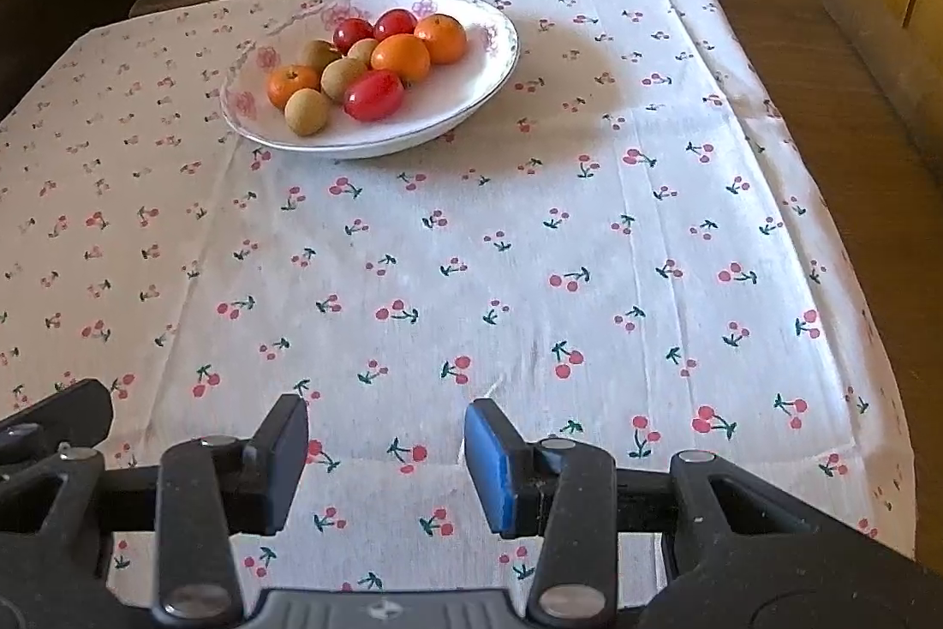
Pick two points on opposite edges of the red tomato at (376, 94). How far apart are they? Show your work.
Actual size ≈ 3.7 cm
Edges: (345, 110), (401, 82)
Size in the image = √((401 - 345)² + (110 - 82)²) = 63 px
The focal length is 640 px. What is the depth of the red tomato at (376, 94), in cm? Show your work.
Distance from the camera = focal length × actual size / size in the image = 640 × 3.7 / 63 = 37.6 cm
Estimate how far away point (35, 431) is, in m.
0.132
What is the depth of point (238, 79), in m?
0.395
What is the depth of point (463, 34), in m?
0.386
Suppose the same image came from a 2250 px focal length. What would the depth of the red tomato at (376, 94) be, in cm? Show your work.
Distance from the camera = focal length × actual size / size in the image = 2250 × 3.7 / 63 = 132.1 cm
